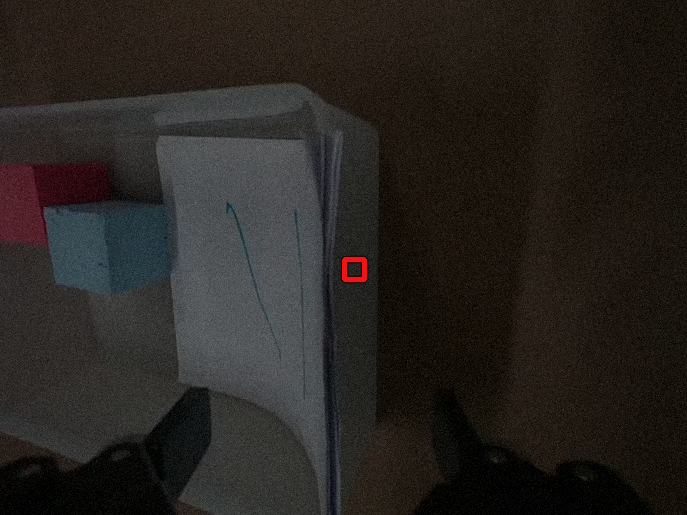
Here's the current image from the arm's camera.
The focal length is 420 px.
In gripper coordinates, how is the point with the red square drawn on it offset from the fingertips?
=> Right 0.012 m / up 0.038 m / forward 0.077 m.
